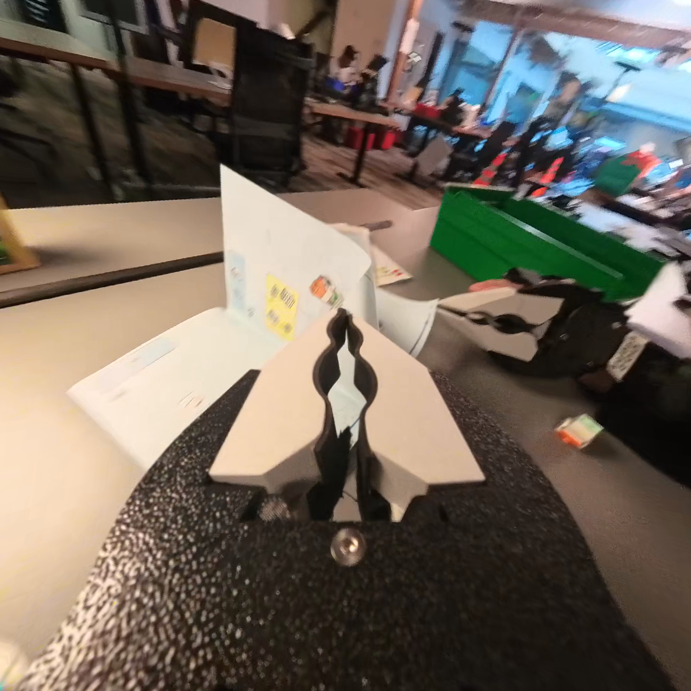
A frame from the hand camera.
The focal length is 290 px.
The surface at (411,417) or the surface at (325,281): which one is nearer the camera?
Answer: The surface at (411,417)
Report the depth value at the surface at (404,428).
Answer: 0.076 m
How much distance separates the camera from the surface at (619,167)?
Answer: 2.824 m
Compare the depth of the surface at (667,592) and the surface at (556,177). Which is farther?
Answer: The surface at (556,177)
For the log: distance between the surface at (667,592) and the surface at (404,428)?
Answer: 0.268 m
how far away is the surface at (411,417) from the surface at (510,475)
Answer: 0.025 m
